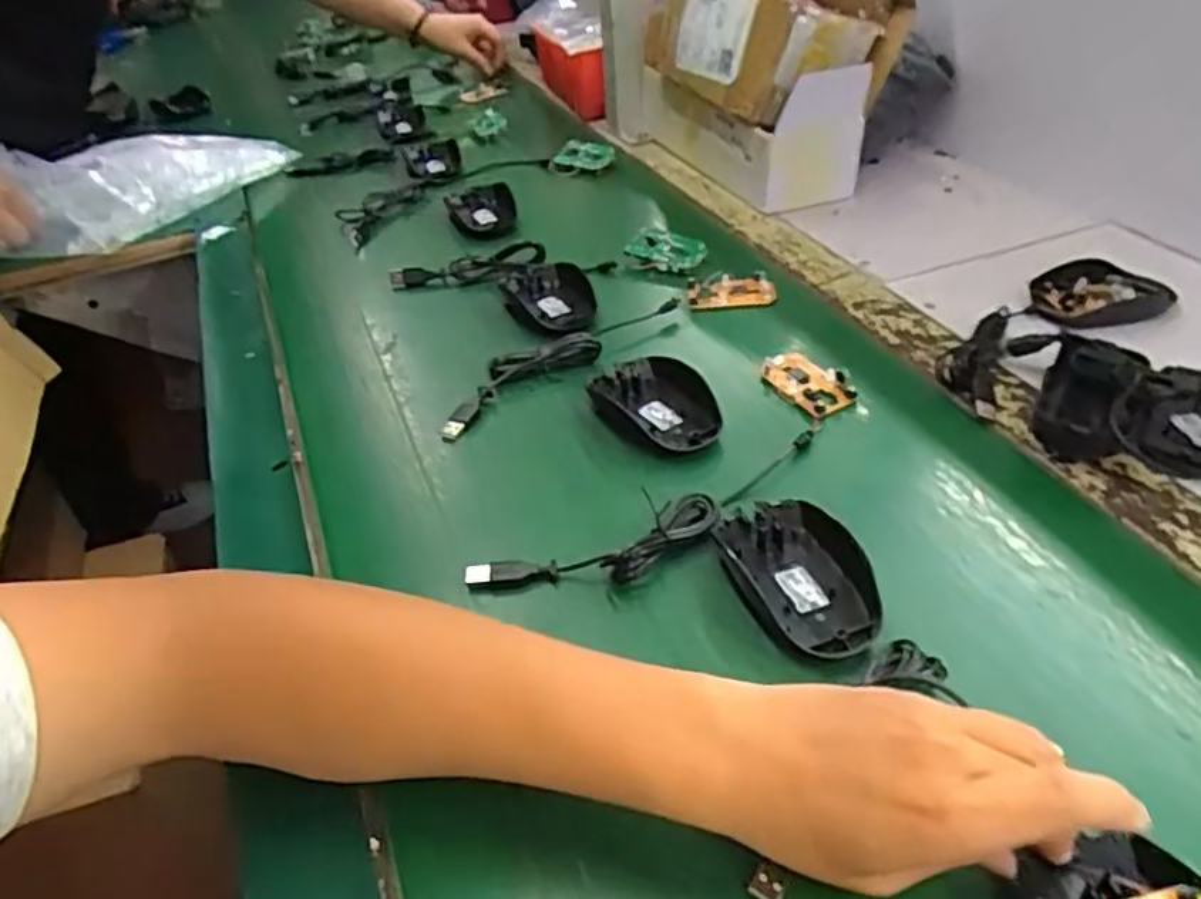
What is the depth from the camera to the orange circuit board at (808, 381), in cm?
55.7
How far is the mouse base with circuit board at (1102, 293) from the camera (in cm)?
61.2
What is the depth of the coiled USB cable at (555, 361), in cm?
60.4
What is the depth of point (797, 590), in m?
0.419
